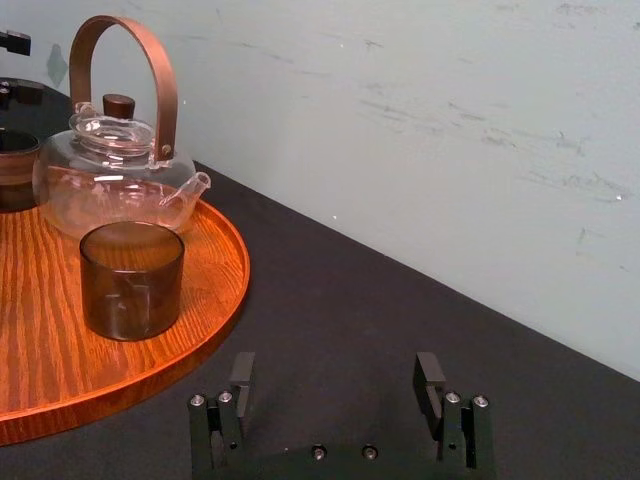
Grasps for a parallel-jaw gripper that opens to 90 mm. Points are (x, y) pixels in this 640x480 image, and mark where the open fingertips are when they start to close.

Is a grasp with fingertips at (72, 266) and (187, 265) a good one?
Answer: Yes

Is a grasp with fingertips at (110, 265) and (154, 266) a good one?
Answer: No

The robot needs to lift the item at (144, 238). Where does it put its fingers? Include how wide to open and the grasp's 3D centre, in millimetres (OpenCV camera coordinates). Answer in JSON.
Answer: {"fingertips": [[62, 279], [195, 277]], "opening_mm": 86, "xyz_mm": [-135, 23, 280]}

